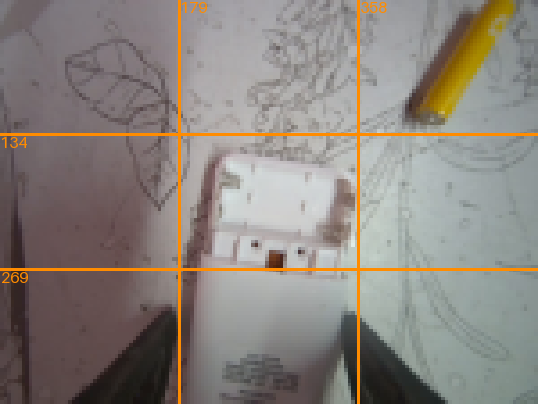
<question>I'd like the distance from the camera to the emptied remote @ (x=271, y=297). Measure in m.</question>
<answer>I'd say 0.079 m.</answer>
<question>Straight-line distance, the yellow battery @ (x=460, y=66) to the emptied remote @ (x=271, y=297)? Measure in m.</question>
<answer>It's about 0.101 m.</answer>
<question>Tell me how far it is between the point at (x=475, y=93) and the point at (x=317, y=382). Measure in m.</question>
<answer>Just about 0.119 m.</answer>
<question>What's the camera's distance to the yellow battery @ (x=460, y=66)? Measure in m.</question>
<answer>0.083 m or so.</answer>
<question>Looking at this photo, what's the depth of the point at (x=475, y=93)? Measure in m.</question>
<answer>About 0.093 m.</answer>
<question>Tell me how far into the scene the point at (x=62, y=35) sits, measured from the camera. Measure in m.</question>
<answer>Looks like 0.085 m.</answer>
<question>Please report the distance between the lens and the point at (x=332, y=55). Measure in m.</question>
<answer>0.089 m, roughly.</answer>
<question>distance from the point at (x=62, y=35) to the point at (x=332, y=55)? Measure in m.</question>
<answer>Just about 0.107 m.</answer>
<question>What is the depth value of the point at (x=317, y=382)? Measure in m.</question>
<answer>The point at (x=317, y=382) sits about 0.083 m away.</answer>
